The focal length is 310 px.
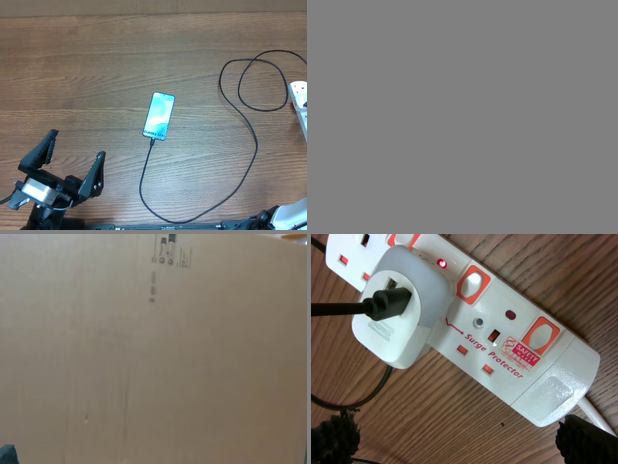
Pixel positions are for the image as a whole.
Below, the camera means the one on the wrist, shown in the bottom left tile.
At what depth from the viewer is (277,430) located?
3.190 ft

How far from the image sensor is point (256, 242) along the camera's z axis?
0.883 metres

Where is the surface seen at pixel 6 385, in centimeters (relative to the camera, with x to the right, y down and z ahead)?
(-30.7, 7.5, 63.2)

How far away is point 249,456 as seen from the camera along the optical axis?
926mm

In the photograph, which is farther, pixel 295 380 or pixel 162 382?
pixel 295 380

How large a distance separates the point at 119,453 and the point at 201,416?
250mm

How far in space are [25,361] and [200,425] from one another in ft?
1.594

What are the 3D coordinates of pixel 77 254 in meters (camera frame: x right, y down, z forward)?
(-0.169, -0.210, 0.679)

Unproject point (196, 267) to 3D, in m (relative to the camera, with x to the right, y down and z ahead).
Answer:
(0.115, -0.213, 0.804)

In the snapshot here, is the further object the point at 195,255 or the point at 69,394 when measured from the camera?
the point at 195,255

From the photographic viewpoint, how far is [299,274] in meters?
0.961

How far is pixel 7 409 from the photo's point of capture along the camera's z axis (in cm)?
63.5

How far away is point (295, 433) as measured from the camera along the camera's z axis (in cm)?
100.9

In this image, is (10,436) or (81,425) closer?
(10,436)

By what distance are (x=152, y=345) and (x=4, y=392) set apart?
35.3cm

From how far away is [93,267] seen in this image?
695 mm

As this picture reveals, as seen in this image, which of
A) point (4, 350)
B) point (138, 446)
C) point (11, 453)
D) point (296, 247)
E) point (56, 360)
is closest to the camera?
point (11, 453)

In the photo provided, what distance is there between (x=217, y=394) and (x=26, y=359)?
1.676ft

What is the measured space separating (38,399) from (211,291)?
0.513 meters

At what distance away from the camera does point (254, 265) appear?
883 mm

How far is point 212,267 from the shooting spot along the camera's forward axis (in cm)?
82.5

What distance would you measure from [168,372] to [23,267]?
16.27 inches

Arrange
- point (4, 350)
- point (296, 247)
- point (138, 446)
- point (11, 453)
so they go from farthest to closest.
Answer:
1. point (296, 247)
2. point (138, 446)
3. point (4, 350)
4. point (11, 453)
